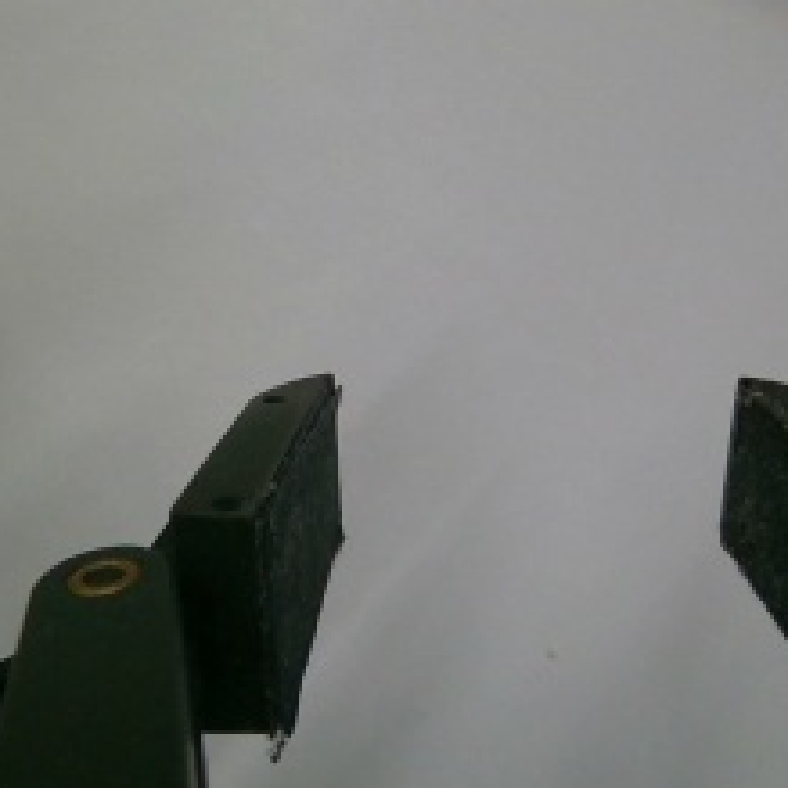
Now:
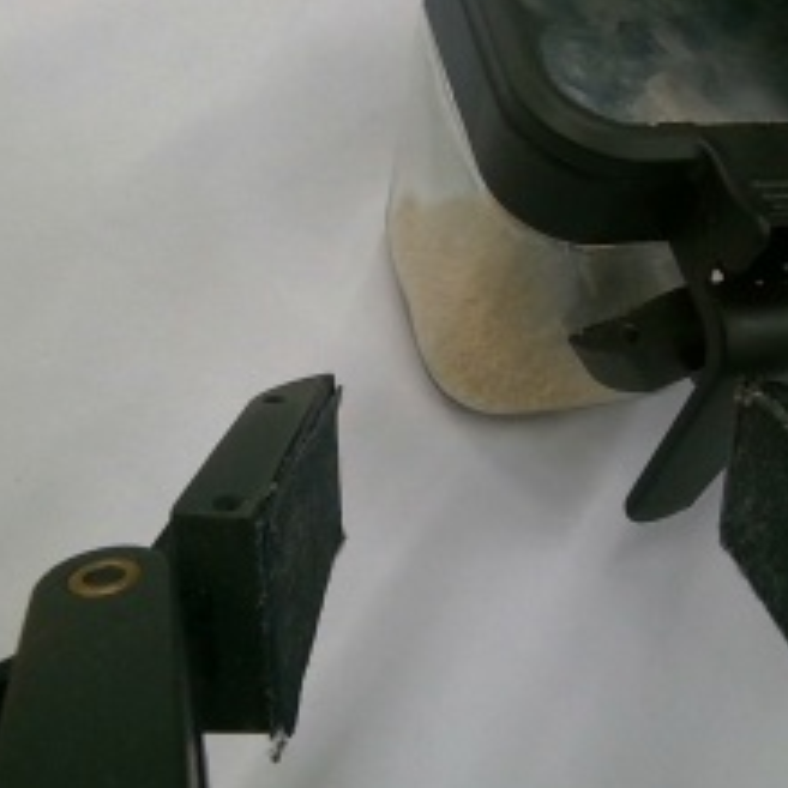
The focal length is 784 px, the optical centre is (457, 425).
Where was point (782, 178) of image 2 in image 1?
moved
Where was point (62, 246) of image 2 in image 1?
[141, 110]
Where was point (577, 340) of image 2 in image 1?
moved
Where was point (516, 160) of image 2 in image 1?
moved
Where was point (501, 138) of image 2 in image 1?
moved
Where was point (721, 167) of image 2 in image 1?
moved
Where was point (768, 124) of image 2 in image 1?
moved
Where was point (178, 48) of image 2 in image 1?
out of view
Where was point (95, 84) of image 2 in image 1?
out of view
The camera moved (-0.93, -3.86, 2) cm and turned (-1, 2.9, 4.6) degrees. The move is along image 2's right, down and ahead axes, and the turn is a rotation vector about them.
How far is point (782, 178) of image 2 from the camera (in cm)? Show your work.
Same point in image 1: it moved, so can't triangulate
Depth: about 12.2 cm
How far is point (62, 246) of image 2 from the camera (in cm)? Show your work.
Same point in image 1: (141, 110)
Lens distortion: small
Without the rotation = (141, 110) rotated by (1, -2.9, -4.6) degrees = (66, 115)
Disparity in y = 115 - 246 = -131 px
Pixels from centre = 115 - 425 = -310 px
Depth = (focal length * move down - pixels from centre * move ahead) / disparity = (784 * (-3.86) - (-310) * 2) / (-131) = (-3026.24 - (-620)) / (-131) = -2406.24 / (-131) = 18.4 cm
